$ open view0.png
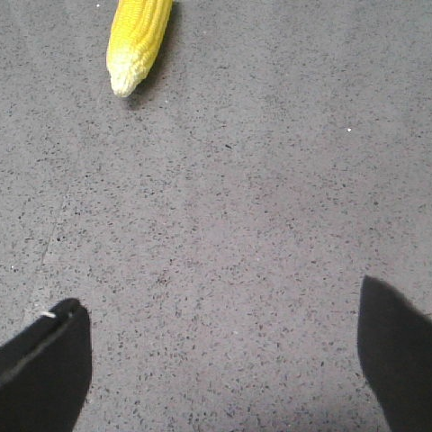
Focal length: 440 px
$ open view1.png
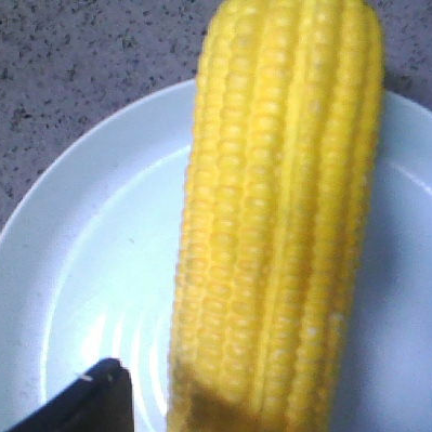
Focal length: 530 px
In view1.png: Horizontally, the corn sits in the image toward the right.
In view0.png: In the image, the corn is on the left.
